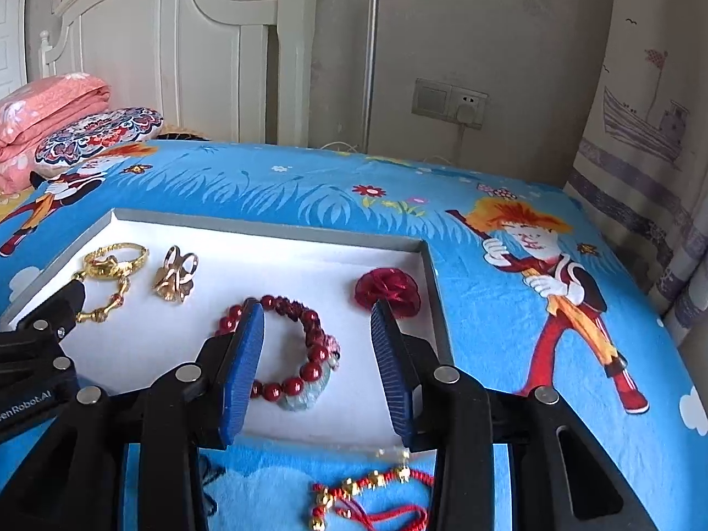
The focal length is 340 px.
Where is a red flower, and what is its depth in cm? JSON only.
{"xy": [364, 190], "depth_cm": 41.1}
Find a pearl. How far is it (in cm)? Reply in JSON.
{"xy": [309, 371], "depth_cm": 16.5}
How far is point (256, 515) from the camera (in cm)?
11.6
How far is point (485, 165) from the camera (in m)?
0.754
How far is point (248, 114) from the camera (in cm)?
89.4
